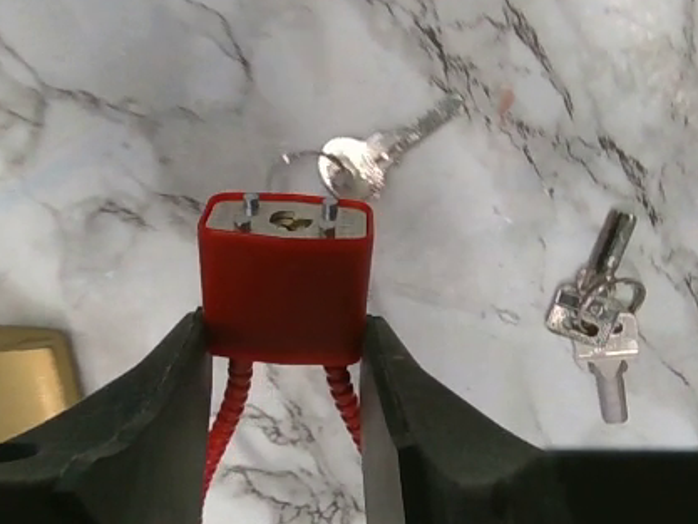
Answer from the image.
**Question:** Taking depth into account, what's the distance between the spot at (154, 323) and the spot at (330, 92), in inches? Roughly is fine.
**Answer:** 4 in

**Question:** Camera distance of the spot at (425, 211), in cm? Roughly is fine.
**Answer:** 19 cm

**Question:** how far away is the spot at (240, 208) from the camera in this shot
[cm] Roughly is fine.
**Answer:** 13 cm

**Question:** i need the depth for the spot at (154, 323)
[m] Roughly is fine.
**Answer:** 0.21 m

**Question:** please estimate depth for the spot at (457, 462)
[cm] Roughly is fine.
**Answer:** 7 cm

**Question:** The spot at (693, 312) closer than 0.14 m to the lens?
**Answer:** no

